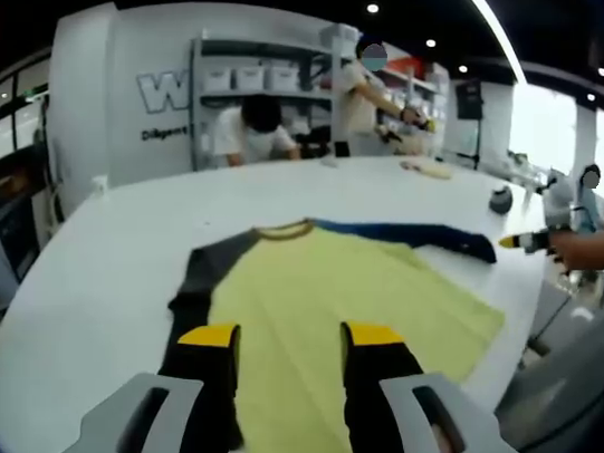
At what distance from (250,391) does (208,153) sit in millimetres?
1987

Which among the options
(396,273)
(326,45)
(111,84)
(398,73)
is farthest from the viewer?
(398,73)

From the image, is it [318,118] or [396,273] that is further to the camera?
[318,118]

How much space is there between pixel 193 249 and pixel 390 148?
5.606 feet

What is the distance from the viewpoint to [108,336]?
20.8 cm

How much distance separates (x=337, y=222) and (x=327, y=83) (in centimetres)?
279.8

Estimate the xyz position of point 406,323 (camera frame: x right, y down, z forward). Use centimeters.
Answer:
(13.9, 12.7, 27.3)

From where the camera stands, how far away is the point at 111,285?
294 mm

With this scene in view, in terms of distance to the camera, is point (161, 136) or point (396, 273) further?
point (161, 136)

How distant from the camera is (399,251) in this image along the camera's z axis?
0.419 metres

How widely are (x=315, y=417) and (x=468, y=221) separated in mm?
666

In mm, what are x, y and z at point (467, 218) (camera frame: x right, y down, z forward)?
(512, -22, 607)

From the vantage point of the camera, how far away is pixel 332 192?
0.768 m

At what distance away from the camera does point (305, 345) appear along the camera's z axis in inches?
9.74

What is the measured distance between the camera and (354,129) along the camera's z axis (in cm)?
151.8

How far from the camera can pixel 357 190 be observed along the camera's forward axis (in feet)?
2.639

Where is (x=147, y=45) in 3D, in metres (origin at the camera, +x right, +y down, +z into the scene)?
(-1.614, -1.934, 1.564)

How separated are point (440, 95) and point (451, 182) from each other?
4241 millimetres

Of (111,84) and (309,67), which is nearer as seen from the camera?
(111,84)

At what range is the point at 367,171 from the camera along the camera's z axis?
3.589ft

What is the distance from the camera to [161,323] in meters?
0.253

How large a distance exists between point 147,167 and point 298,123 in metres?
1.779

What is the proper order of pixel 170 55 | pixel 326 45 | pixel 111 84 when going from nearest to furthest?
pixel 111 84 → pixel 170 55 → pixel 326 45
